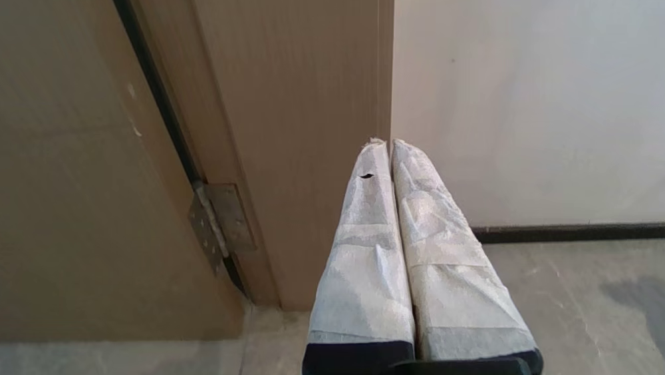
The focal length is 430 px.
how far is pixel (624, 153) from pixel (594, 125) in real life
Roughly 10.0 centimeters

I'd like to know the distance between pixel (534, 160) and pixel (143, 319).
Roughly 71.1 centimeters

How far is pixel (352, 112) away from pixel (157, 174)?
Roughly 22.8 centimeters

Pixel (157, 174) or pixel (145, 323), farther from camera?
Pixel (145, 323)

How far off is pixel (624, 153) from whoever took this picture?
Roughly 72.9 centimeters

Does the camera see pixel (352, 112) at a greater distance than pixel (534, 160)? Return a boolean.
False

